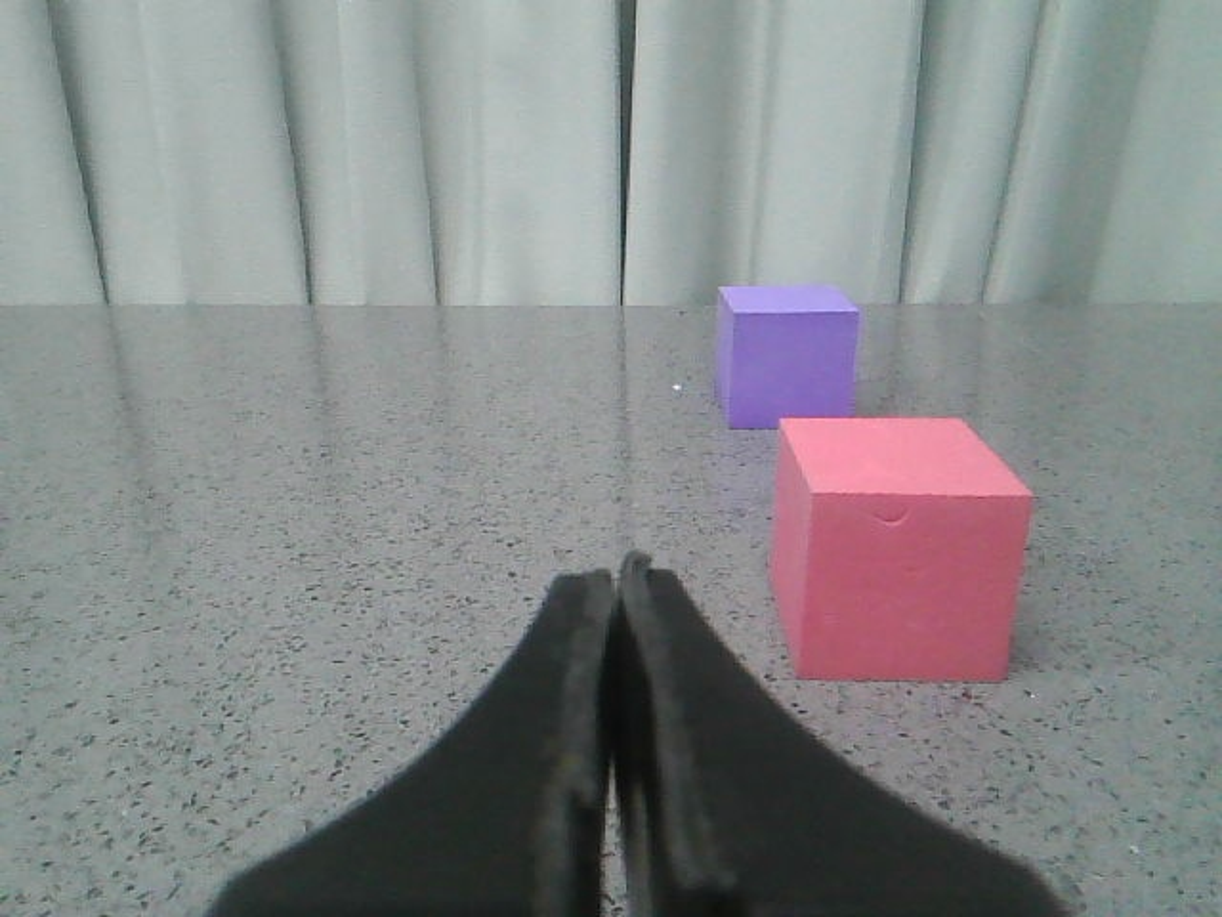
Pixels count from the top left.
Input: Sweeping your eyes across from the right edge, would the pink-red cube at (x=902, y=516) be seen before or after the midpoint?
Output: Before
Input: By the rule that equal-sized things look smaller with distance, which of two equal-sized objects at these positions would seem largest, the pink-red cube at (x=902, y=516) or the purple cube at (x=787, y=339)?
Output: The pink-red cube
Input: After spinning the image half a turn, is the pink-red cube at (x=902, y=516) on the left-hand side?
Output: Yes
